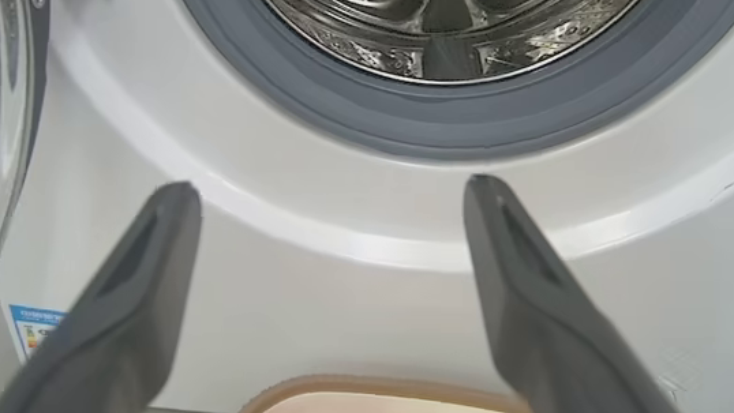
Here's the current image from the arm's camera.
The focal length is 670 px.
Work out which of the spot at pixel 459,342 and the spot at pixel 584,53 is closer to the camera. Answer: the spot at pixel 584,53
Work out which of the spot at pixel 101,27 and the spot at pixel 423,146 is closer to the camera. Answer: the spot at pixel 101,27
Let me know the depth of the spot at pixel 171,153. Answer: 43.4 centimeters
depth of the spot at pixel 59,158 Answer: 41.2 centimeters
